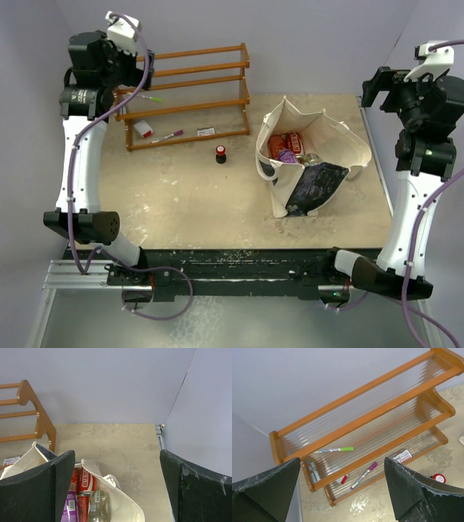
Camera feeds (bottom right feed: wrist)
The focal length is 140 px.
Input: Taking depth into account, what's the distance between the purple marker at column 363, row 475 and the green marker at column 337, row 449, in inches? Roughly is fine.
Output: 7 in
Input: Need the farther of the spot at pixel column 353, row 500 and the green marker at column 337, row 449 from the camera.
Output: the spot at pixel column 353, row 500
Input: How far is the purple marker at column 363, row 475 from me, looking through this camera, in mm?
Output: 547 mm
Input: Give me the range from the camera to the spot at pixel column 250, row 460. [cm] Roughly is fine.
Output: 44 cm
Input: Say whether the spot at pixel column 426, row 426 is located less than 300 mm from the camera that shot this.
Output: no
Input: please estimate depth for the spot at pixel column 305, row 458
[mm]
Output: 467 mm
